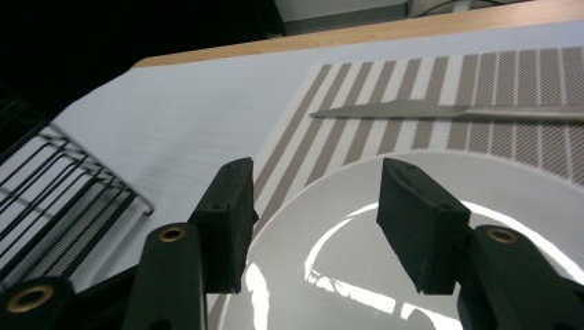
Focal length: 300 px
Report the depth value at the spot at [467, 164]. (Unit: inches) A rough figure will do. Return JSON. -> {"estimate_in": 7}
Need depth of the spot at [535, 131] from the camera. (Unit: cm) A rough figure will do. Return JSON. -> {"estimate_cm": 19}
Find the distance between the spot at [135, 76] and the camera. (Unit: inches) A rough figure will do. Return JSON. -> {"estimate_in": 21}
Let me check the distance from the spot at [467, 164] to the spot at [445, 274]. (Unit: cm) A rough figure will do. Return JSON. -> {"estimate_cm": 12}
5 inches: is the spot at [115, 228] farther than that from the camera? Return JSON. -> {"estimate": true}
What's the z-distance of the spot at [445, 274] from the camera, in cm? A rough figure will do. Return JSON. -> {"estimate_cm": 7}
